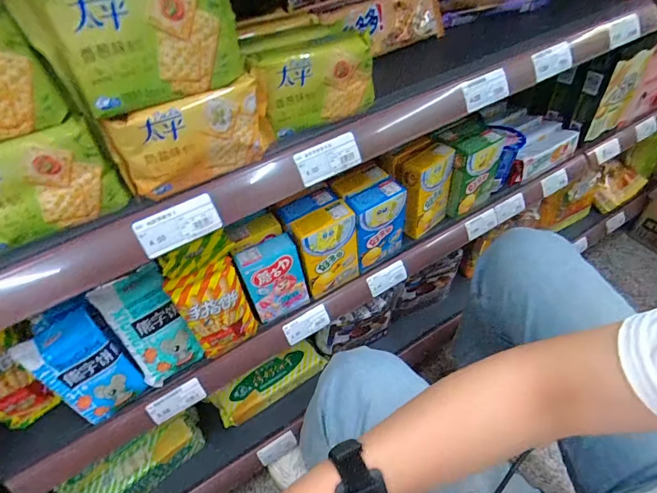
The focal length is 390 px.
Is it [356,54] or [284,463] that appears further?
[284,463]

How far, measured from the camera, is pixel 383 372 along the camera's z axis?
0.47 m

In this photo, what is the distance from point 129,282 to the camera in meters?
0.52

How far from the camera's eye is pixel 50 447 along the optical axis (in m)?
0.56

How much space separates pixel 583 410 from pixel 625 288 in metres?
1.03

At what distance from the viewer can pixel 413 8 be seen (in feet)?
1.84

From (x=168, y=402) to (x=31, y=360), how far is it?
18.7cm

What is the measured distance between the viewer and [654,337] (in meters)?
0.25

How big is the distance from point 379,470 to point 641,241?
120.3 cm

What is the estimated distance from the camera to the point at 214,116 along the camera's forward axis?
35.5 centimetres

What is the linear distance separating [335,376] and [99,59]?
0.39m

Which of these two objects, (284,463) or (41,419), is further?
(284,463)

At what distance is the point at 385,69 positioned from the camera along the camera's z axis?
63.7 cm

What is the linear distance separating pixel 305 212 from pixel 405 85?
31.2 cm

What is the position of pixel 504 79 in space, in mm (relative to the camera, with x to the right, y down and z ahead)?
(239, -226, 524)

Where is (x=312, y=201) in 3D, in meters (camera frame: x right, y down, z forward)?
(-0.025, -0.069, 0.593)

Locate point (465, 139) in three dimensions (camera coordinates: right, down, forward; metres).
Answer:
(0.237, -0.186, 0.670)

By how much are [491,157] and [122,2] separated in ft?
1.94

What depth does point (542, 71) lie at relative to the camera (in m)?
0.55

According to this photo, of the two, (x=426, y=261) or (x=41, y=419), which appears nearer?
(x=41, y=419)

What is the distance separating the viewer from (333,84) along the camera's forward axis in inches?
16.42

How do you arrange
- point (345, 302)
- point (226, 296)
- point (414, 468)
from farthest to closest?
point (345, 302), point (226, 296), point (414, 468)

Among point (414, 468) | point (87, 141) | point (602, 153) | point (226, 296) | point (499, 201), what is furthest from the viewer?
point (602, 153)
